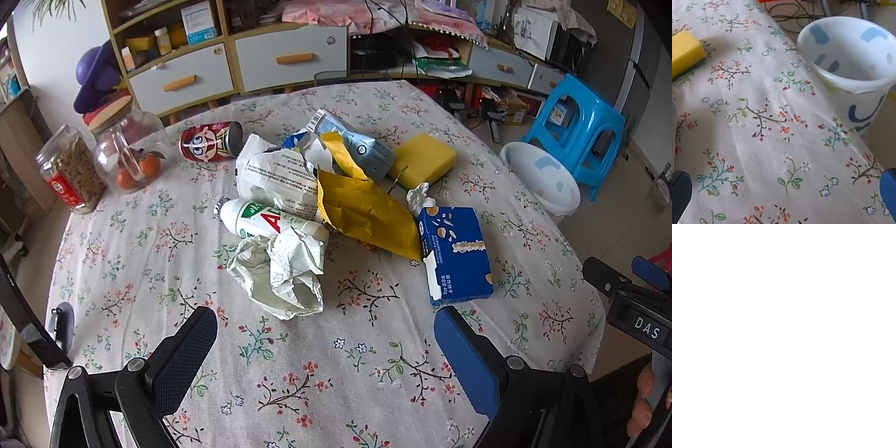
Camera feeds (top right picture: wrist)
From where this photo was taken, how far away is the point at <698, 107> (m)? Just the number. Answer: 0.232
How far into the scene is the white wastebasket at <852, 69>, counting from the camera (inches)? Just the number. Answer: 17.1
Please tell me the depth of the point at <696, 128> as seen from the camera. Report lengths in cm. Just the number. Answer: 21.7
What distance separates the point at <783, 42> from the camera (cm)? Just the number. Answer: 29.8
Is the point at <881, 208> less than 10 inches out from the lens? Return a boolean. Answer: True
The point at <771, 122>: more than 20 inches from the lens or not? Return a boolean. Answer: False
